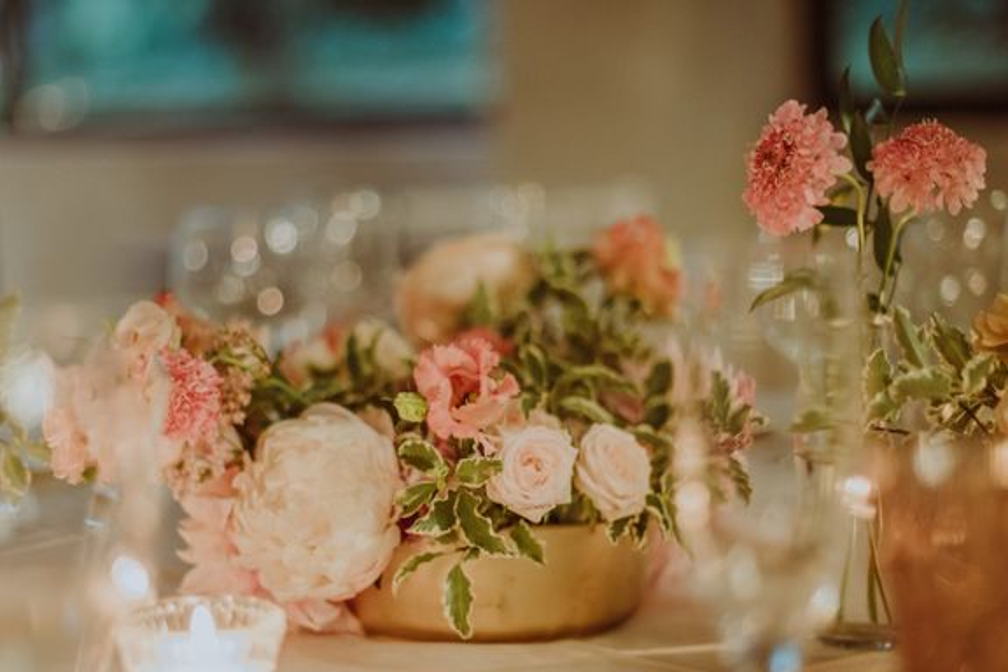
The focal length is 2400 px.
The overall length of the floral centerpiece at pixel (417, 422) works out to 0.299 m.
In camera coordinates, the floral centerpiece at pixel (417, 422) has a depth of 1.038 m.
